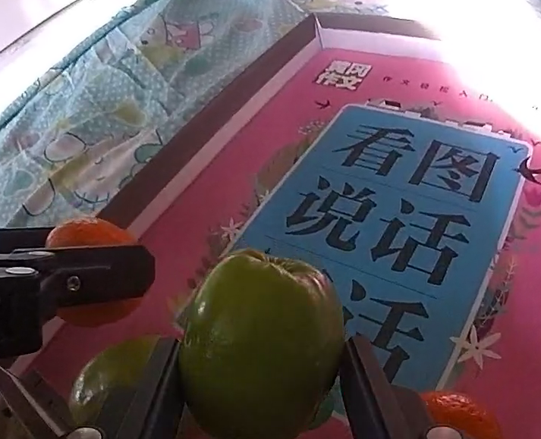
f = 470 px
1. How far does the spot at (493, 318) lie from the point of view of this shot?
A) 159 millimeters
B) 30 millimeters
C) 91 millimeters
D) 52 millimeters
A
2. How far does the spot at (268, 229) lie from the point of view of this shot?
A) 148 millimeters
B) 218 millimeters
B
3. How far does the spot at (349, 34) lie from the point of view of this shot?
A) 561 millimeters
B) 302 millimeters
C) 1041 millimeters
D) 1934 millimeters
B
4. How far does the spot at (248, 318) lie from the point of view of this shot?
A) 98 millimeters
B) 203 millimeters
A
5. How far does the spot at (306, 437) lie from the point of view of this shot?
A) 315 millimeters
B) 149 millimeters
B
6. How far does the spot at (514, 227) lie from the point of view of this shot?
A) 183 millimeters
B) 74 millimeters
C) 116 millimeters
A
